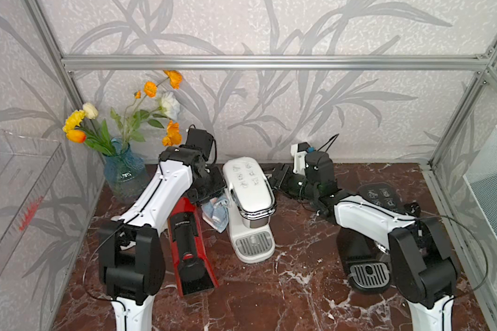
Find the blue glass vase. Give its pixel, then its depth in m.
(119, 168), 1.051 m
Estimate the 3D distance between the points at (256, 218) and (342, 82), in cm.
52.8
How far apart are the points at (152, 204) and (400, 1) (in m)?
0.787
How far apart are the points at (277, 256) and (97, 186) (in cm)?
69.3
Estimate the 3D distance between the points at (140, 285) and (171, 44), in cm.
67.8
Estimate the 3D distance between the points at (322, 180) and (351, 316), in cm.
37.4
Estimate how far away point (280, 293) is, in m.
0.926
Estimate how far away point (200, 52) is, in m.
0.961
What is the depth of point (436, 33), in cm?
92.7
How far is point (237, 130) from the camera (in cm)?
117.9
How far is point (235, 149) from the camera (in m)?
1.233
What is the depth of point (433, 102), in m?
1.096
